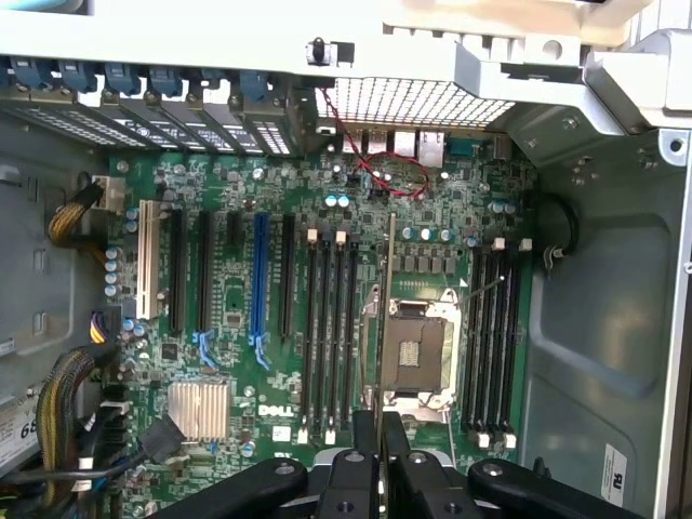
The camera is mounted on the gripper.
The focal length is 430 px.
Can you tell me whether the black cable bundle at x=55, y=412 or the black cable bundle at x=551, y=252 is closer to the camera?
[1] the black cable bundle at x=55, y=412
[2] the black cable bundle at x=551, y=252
[1]

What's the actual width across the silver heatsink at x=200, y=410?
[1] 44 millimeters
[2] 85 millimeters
[1]

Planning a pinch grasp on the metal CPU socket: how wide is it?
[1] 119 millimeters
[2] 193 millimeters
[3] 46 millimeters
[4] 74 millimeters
[3]

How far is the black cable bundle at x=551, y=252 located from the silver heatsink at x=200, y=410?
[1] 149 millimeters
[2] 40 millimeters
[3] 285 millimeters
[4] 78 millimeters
[3]

